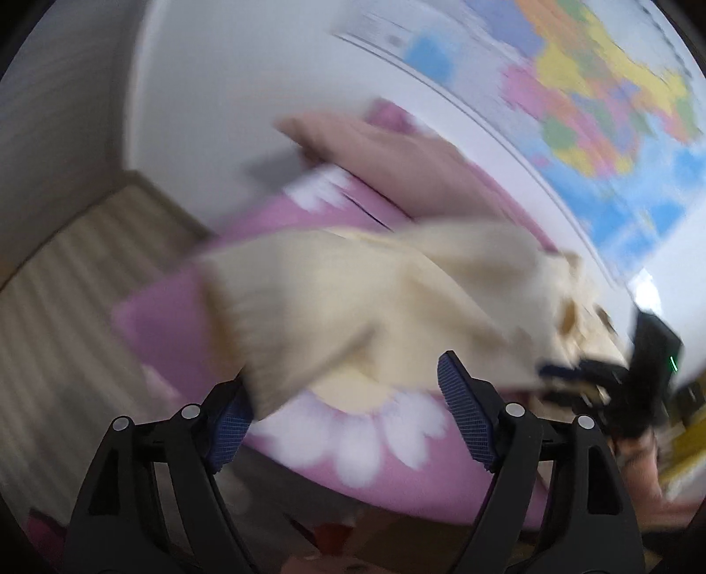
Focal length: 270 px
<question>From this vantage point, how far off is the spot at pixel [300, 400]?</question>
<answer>About 0.148 meters</answer>
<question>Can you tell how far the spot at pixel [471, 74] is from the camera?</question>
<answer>About 0.335 meters</answer>
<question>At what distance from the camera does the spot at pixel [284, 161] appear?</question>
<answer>About 0.629 meters</answer>
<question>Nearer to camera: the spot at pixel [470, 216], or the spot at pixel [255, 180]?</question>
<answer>The spot at pixel [470, 216]</answer>
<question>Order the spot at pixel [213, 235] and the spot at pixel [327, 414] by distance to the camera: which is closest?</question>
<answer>The spot at pixel [327, 414]</answer>
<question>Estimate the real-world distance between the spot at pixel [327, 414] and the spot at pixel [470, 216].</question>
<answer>About 0.282 meters</answer>
